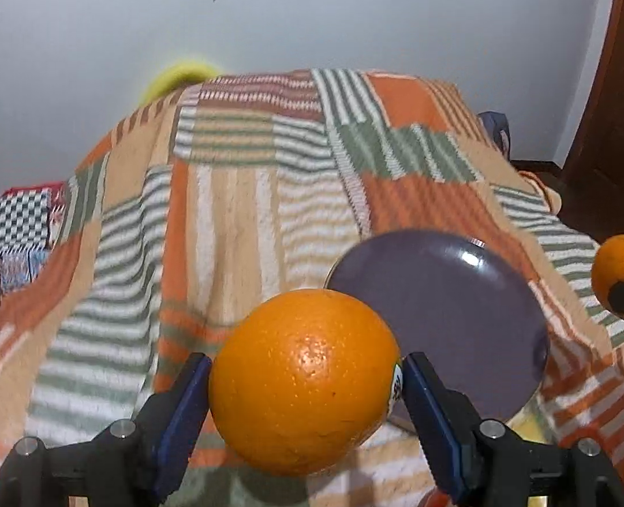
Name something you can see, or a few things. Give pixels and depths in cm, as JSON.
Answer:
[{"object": "empty purple plate", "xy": [459, 316], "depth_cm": 27.4}]

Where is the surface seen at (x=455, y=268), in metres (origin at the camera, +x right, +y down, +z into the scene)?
(0.131, 0.013, 0.304)

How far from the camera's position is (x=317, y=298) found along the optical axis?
107 mm

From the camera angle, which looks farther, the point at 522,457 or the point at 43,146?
the point at 43,146

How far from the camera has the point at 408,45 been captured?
3.910ft

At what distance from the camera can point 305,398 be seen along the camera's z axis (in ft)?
0.29

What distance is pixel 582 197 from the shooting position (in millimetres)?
1681

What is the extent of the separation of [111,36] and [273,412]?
1260 mm

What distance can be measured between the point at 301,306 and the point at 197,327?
0.552 ft

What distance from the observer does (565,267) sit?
0.33 m

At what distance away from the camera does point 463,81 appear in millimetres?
1356

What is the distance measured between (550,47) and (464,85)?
2.113 feet

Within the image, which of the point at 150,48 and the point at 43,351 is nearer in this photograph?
the point at 43,351

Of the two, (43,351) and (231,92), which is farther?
(231,92)

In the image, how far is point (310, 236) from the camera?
1.109 ft

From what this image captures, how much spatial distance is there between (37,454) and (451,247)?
0.33 m

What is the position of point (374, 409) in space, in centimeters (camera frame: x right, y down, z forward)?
(1.8, 4.4, 9.3)

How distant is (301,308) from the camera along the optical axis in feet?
0.34
